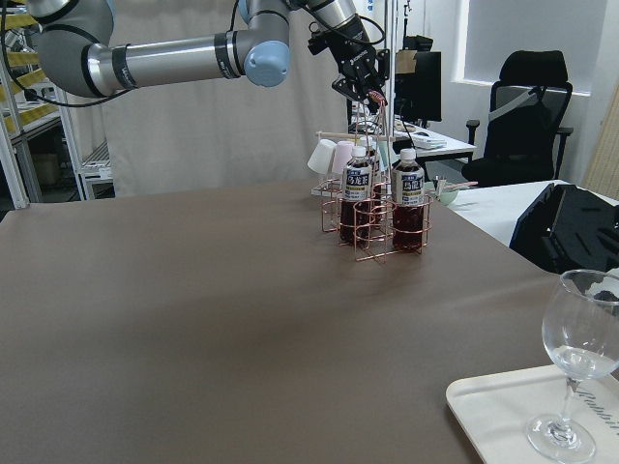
Relative to the camera, the point at (250, 156) sits at a depth of 204 cm.
The point at (466, 411) appears at a camera distance of 54 cm.
The point at (549, 84) is at a depth of 299 cm.
The z-distance from the camera to the point at (336, 28) is 80 cm.
The segment joining the point at (351, 266) and the point at (336, 28) has a length of 45 cm.
The camera sees the point at (548, 78) at a depth of 298 cm.
